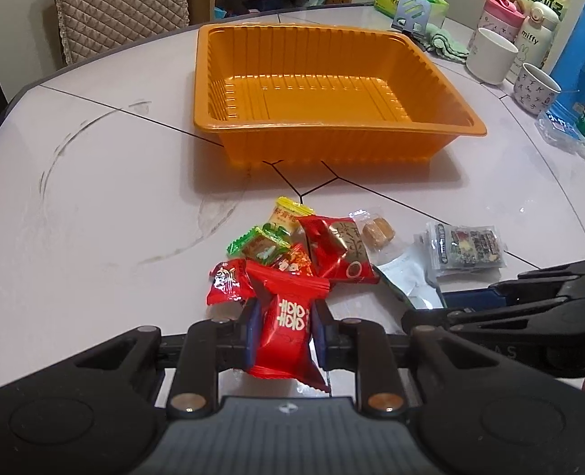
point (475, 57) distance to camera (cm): 47
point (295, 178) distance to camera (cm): 31
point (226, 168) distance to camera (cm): 30
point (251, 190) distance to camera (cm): 29
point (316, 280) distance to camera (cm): 17
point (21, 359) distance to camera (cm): 18
